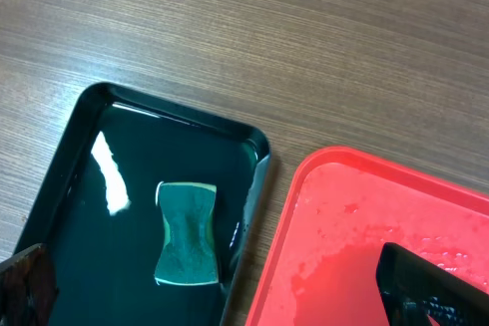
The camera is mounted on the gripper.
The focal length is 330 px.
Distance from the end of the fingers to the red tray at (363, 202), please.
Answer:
about 26.8 centimetres
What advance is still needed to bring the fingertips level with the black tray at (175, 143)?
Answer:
about 22.8 centimetres
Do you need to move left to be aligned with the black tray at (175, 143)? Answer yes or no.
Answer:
yes
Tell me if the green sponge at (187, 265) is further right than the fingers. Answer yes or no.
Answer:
no
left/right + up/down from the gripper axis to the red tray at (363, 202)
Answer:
right: 14.5 centimetres, then down: 11.7 centimetres
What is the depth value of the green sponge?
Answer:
about 27.8 centimetres
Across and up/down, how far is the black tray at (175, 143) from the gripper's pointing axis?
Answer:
left: 4.3 centimetres, then down: 6.9 centimetres
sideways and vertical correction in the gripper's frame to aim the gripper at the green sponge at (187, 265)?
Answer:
left: 2.5 centimetres, then down: 14.2 centimetres
